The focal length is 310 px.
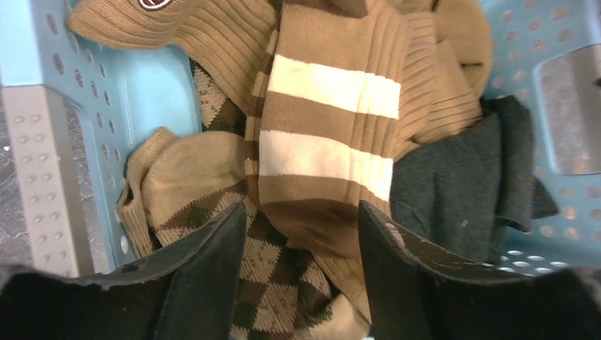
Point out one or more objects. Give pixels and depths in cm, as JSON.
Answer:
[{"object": "argyle sock", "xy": [273, 280], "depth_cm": 17.4}]

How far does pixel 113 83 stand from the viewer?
16.7 cm

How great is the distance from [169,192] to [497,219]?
8.00 inches

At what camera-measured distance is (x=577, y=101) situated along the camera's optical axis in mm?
198

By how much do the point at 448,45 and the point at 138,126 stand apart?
20.7 centimetres

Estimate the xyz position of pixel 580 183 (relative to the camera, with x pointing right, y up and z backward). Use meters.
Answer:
(0.184, -0.009, -0.202)

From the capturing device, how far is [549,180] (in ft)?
0.713

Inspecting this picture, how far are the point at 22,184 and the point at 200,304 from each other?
0.070m

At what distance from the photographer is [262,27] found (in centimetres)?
16.7

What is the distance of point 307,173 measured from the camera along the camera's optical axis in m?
0.159

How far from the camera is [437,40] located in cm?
21.0

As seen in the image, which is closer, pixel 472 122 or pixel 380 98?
pixel 380 98

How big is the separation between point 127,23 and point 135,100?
62 mm

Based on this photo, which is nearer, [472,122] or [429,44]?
[429,44]

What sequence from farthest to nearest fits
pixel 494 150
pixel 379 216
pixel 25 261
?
pixel 494 150 > pixel 25 261 > pixel 379 216

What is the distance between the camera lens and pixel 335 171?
162 millimetres

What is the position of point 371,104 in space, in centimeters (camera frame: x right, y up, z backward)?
(3.7, 3.7, -17.1)

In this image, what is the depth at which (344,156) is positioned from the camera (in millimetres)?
166
